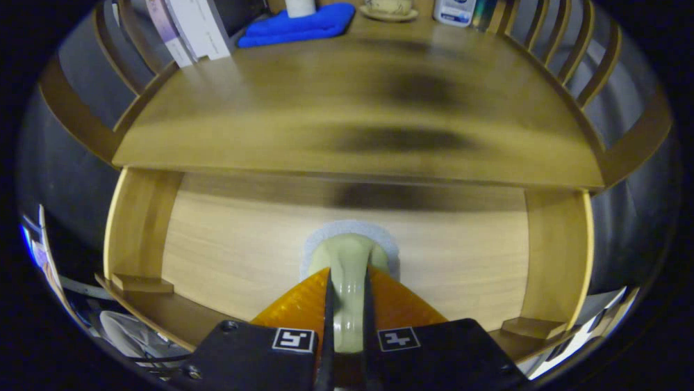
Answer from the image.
- The folded blue cloth near 301,26 vs the point at 199,210: is the first one nearer the camera?
- Yep.
- does the point at 392,69 sit further than 100 millimeters away from the lens
- Yep.
- Which is nearer to the camera, would you say: the point at 342,87 or the saucer near 389,17?
- The point at 342,87.
- The point at 367,174 is how far from the camera? (Unit: millimeters)
- 143 millimeters.
- What is the distance between the camera and the drawer near 227,254? (Unit: millimeters)
- 229 millimeters.
